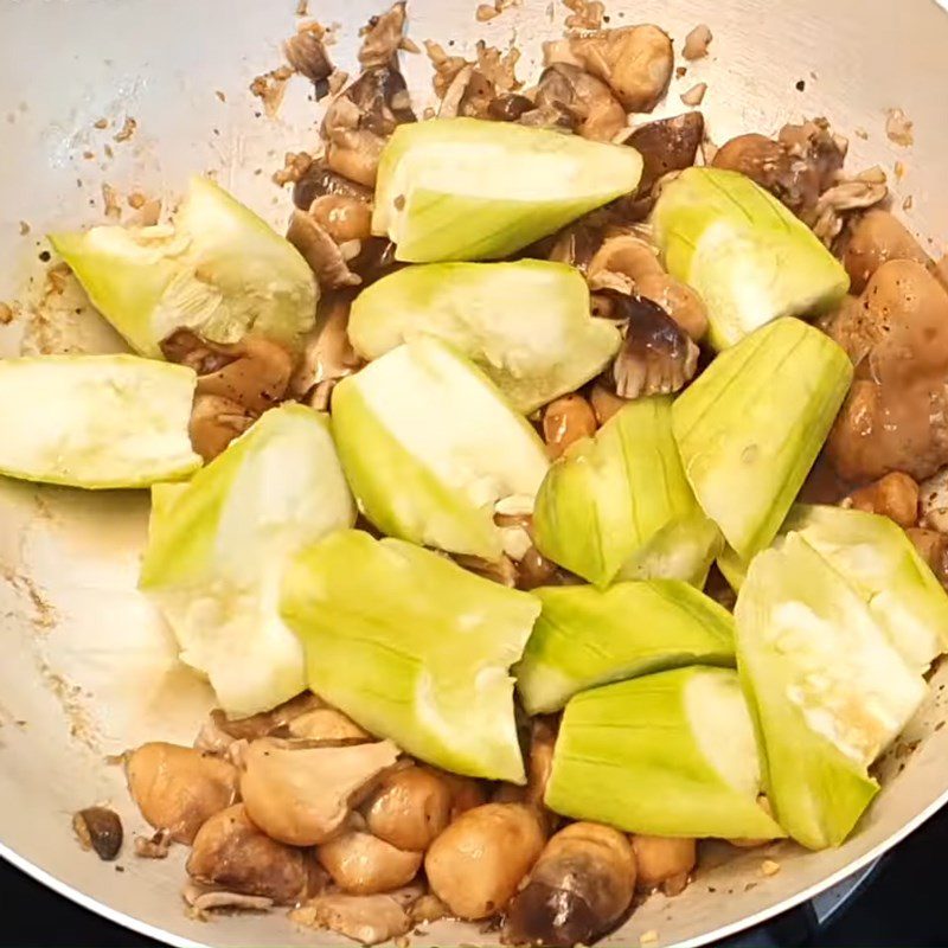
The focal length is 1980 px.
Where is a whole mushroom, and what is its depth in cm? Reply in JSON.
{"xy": [249, 860], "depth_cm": 45.6}
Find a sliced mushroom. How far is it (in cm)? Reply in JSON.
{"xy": [308, 786], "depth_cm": 45.9}
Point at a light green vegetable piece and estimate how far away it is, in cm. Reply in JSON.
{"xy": [818, 690], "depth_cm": 45.4}
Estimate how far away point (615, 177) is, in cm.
52.9
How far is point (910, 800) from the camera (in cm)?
44.4
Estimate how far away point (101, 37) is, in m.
0.559
